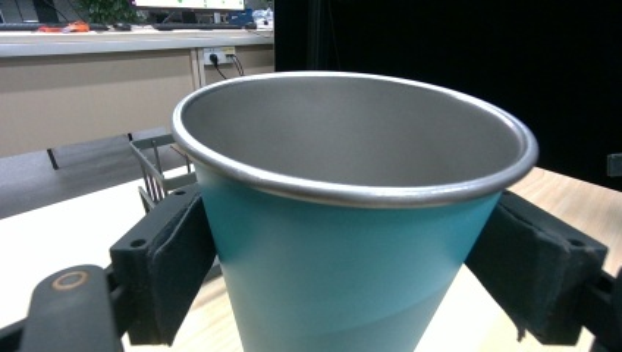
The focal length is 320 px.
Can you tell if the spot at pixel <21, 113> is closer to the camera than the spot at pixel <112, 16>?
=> Yes.
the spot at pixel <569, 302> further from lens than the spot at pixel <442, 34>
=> No.
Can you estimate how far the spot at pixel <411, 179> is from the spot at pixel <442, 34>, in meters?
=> Around 1.099 m.
